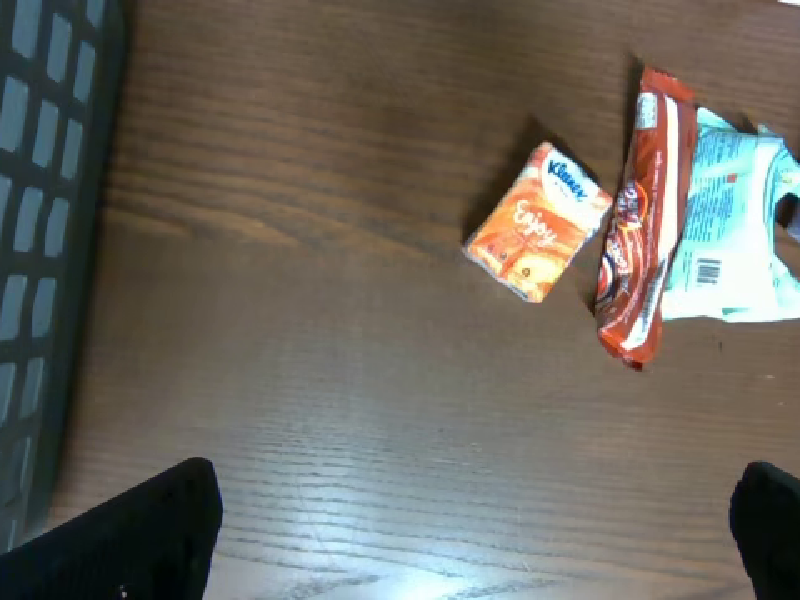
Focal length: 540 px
**To move the brown snack bar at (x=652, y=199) away from the middle of the image, do I slide it right or left?**
right

**A gripper heading camera-right to come level with the teal packet at (x=732, y=284) halts here. Which error is this, overshot or stopped short?**
stopped short

**To retreat from the brown snack bar, should a gripper at the image's centre head left or right in the picture?**
left

**When the teal packet at (x=732, y=284) is dragged toward the photo's centre, which side of it leads, left or right?**
left

